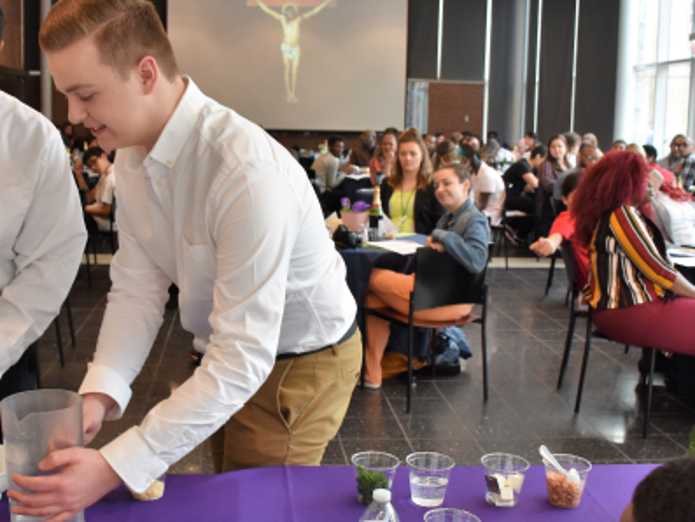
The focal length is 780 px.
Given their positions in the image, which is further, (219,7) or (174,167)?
(219,7)

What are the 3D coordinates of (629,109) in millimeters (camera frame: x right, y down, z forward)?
(4870, -2637, 13785)

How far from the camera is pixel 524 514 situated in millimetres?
1437

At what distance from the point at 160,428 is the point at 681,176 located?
9.66 metres

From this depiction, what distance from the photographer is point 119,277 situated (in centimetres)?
164

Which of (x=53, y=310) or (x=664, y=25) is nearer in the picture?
(x=53, y=310)

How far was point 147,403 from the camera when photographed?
4.14 meters

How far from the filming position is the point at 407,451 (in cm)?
375

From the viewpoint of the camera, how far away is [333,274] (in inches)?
64.6

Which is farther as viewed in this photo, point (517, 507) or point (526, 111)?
point (526, 111)

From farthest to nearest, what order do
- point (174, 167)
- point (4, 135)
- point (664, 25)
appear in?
point (664, 25)
point (4, 135)
point (174, 167)

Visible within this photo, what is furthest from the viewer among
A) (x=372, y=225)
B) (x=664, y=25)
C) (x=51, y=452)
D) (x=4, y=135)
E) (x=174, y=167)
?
(x=664, y=25)

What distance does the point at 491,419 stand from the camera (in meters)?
4.18

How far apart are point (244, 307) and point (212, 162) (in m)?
0.28

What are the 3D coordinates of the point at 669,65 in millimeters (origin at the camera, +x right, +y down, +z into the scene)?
(5294, -3230, 13132)

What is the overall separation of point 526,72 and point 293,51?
5.01 m

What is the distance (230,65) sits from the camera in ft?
51.5

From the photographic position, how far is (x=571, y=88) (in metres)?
15.3

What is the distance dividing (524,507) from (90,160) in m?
9.41

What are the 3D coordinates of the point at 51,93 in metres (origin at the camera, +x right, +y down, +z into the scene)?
(-6.15, -3.47, 15.63)

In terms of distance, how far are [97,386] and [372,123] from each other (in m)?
15.3

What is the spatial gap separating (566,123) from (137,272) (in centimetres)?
1491

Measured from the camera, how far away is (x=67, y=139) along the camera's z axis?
43.3 ft
